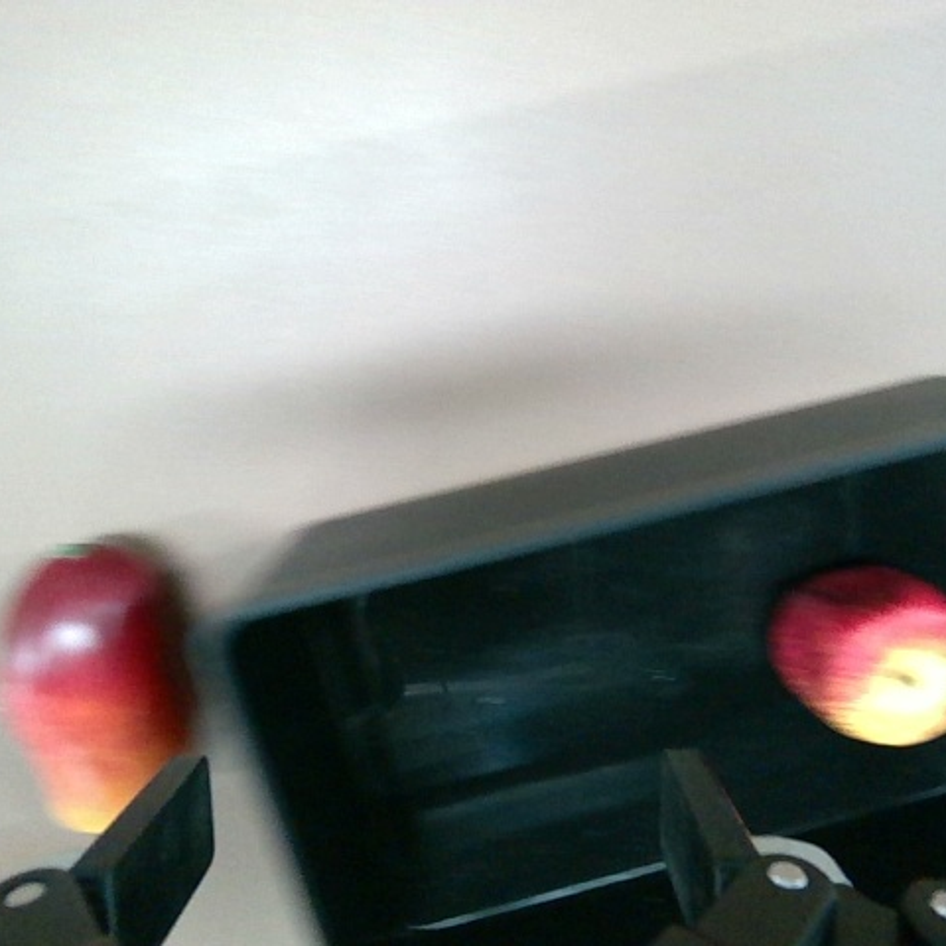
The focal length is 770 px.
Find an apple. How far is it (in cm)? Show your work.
Pixel: (870, 645)
Edge pixels: (837, 730), (913, 579)
Span in the image = √((913 - 837)² + (730 - 579)²) = 169 px
True span ≈ 6.8 cm
Distance = focal length · true span / span in the image = 770 · 6.8 / 169 = 31.0 cm
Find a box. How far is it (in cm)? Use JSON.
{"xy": [468, 669], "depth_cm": 34.7}
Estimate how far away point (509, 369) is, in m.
0.316
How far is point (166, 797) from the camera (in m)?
0.131
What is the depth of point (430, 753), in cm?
35.8
